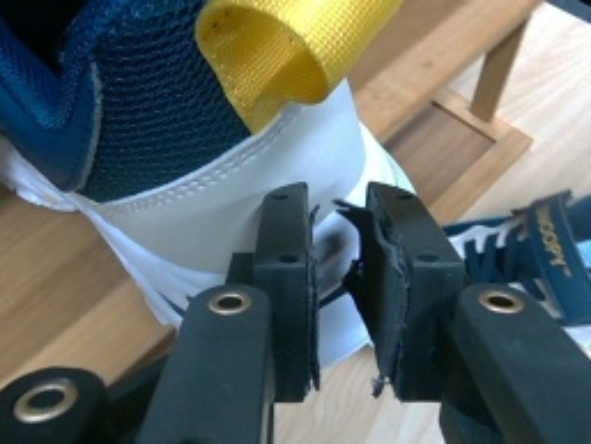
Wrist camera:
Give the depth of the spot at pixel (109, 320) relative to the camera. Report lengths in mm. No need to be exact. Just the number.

159

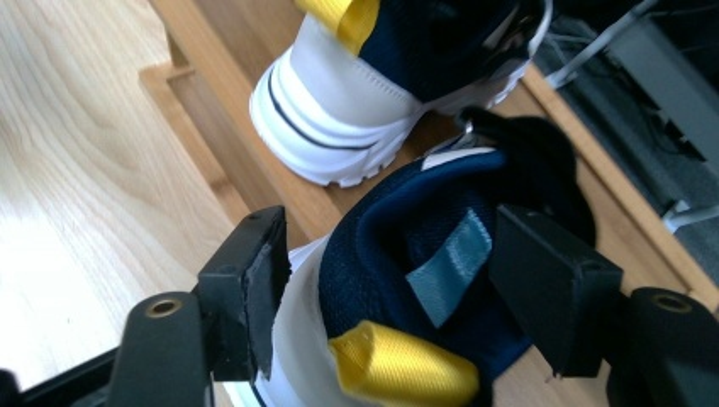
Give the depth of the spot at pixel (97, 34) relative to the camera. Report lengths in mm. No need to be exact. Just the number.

395

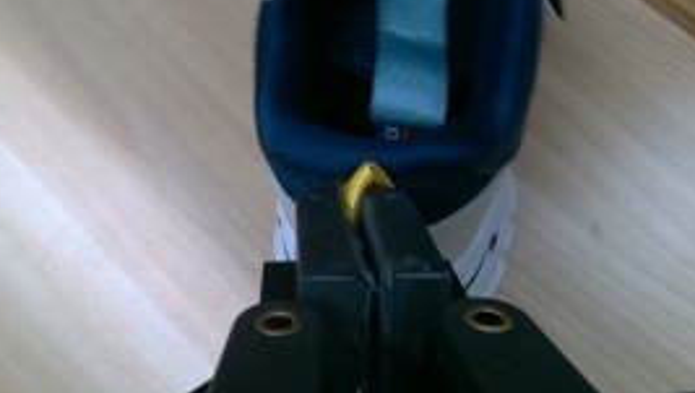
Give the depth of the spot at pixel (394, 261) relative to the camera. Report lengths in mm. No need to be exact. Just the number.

80

